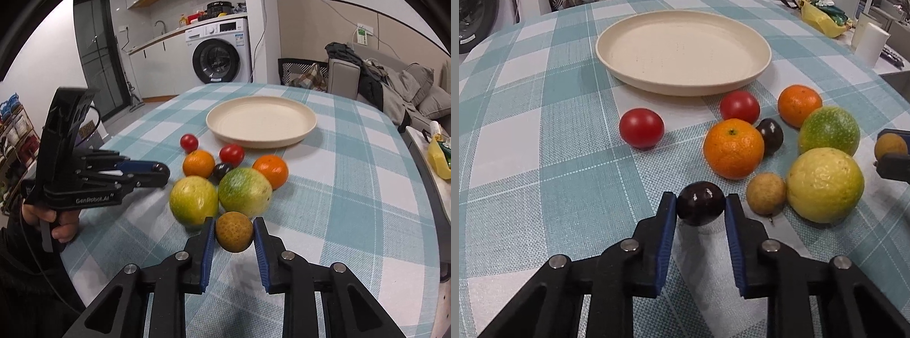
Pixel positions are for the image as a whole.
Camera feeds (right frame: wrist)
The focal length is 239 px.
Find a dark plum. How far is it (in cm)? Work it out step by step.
Pixel: (701, 208)
Edge pixels: (690, 184), (709, 223)
Apparent size = sqrt((709 - 690)**2 + (223 - 184)**2) = 43 px
True size ~ 2.2 cm
Depth = focal length * true size / apparent size = 239 * 2.2 / 43 = 12.2 cm
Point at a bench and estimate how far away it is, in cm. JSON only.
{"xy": [513, 166], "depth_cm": 14.5}
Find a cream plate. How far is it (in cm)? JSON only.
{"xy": [684, 54], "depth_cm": 26.9}
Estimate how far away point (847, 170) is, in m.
0.116
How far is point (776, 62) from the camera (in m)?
0.291
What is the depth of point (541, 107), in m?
0.192
